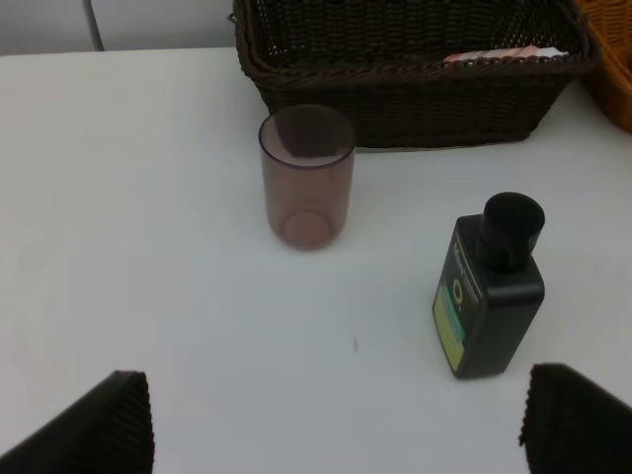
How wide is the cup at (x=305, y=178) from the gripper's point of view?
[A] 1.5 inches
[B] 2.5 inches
B
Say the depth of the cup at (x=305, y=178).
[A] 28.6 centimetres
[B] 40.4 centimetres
B
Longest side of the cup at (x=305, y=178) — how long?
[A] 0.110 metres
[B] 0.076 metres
A
